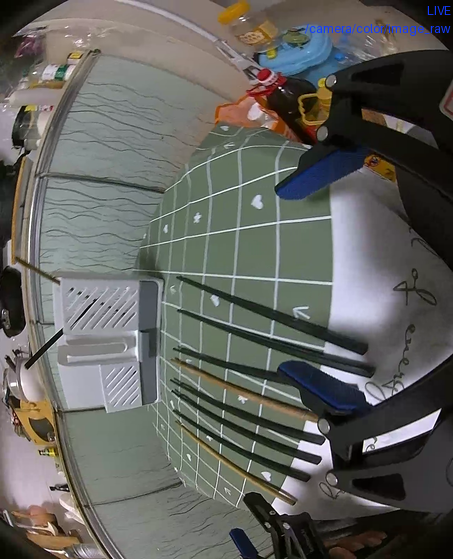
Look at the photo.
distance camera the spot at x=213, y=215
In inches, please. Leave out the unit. 9.6
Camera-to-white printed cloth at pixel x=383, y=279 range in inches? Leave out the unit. 4.2
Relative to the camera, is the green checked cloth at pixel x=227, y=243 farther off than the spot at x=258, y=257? yes
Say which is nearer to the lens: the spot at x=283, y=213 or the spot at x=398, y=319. spot at x=398, y=319
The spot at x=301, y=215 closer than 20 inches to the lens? yes
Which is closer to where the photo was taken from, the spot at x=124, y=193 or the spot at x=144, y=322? spot at x=144, y=322
